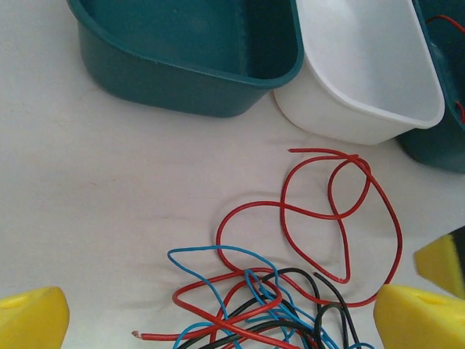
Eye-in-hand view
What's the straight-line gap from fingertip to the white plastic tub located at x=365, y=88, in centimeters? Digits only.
34.5
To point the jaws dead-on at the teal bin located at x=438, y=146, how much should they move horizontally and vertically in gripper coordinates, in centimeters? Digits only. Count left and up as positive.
-22.5, -2.6
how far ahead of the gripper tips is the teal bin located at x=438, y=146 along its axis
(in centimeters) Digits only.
23.2
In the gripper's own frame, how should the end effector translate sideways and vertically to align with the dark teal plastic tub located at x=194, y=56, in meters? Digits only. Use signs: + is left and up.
0.021, 0.059
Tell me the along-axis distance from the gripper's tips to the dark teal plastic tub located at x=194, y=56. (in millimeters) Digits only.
224
